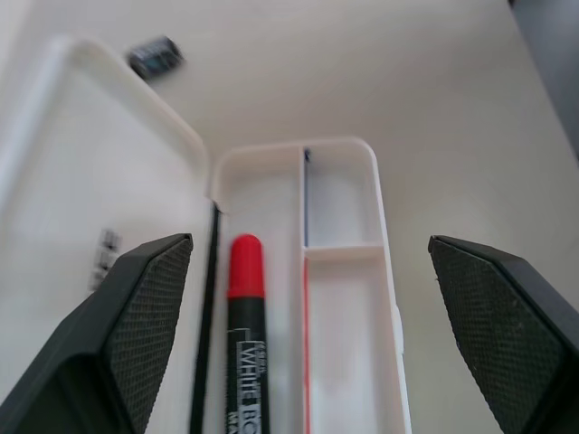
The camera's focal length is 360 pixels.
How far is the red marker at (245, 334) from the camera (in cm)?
15.2
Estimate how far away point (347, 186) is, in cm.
17.9
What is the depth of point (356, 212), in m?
0.172
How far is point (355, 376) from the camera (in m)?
0.144
